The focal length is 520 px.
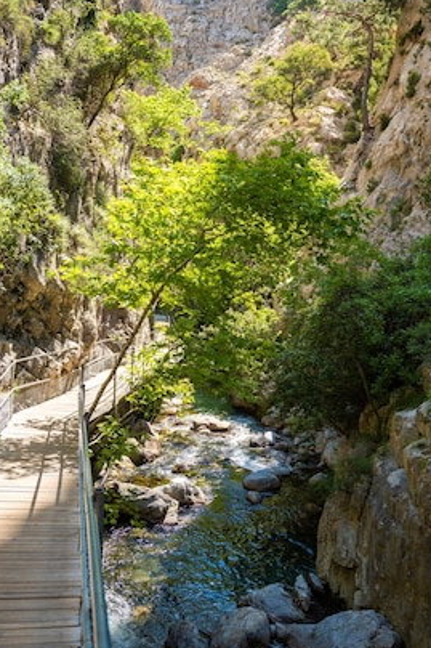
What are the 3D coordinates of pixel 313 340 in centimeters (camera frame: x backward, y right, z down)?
(-1192, 220, 34)

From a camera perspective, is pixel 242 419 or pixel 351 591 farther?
pixel 242 419

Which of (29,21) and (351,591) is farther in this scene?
(29,21)

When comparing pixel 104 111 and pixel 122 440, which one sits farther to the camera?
pixel 104 111

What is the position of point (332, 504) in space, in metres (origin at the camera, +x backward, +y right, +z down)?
(-11.40, 2.44, 3.73)

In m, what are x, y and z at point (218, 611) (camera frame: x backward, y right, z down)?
(-9.86, 0.04, 5.10)

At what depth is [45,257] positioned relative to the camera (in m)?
15.3

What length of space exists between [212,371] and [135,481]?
6.98 metres

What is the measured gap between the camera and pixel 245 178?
8342 millimetres

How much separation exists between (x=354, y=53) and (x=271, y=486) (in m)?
28.1

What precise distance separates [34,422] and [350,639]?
7.74 metres

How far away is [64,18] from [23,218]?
12341 millimetres

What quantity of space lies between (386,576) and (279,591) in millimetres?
2158

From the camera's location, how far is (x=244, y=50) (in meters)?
56.0

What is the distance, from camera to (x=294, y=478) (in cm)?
1560

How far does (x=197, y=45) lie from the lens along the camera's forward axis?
57.8 metres

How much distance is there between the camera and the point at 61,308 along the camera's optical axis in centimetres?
1661

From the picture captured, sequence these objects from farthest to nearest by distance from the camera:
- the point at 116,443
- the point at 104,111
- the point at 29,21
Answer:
the point at 104,111 → the point at 29,21 → the point at 116,443

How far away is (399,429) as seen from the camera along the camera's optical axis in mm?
9631

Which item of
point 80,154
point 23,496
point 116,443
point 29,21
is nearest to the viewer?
point 23,496

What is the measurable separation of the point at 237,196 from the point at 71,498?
5405 millimetres

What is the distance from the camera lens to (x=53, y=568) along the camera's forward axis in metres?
5.95

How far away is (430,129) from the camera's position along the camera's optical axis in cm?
1994
